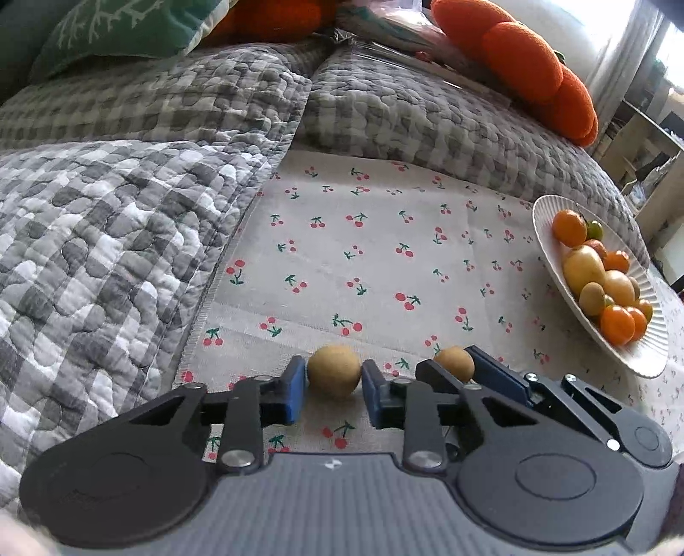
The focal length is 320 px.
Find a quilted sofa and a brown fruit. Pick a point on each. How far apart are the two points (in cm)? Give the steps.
Quilted sofa: pixel (128, 192), depth ≈ 14.8 cm
Brown fruit: pixel (334, 371), depth ≈ 14.4 cm
Offset in the image plane ≈ 15.0 cm
Depth offset = 14.8 - 14.4 = 0.4 cm
Straight-line distance = √(offset in the image plane² + depth offset²) = √(15.0² + 0.4²) = 15.0 cm
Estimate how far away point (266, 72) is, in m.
0.238
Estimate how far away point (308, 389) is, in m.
0.162
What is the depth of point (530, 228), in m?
0.287
